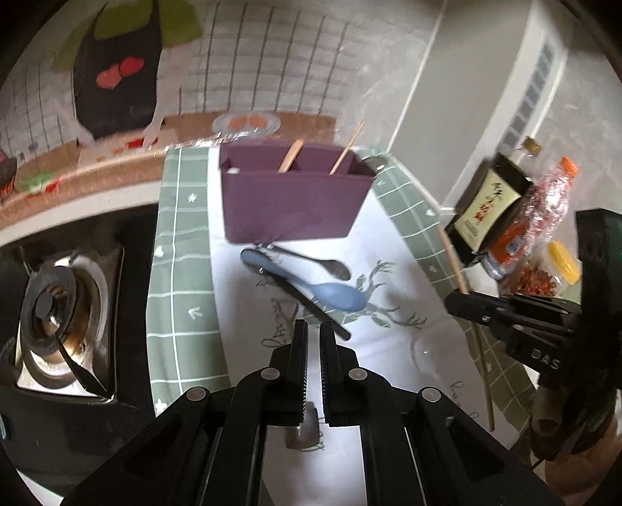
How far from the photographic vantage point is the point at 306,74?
0.306 meters

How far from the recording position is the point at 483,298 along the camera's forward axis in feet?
0.483

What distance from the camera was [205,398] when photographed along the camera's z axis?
2.47 inches

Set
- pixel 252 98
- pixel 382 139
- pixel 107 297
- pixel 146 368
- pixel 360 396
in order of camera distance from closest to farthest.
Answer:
pixel 360 396, pixel 146 368, pixel 107 297, pixel 252 98, pixel 382 139

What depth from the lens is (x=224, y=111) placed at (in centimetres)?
31.6

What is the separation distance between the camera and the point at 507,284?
348mm

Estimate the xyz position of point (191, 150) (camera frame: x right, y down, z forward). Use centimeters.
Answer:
(-20.0, -18.8, 32.9)

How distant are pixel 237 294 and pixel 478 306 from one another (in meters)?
0.235

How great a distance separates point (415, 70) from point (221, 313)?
1.782 feet

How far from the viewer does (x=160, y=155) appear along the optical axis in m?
0.317

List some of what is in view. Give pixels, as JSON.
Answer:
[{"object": "gas stove", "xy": [58, 323]}]

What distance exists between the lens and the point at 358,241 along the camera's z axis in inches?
14.04

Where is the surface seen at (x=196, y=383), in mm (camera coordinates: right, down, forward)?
(-107, 112, 183)

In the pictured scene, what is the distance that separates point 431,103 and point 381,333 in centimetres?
42.3

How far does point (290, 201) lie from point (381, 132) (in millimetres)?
323

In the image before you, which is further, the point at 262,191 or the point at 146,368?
the point at 262,191

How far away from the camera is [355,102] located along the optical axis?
37.3cm

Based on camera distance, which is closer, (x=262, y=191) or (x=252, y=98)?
(x=262, y=191)
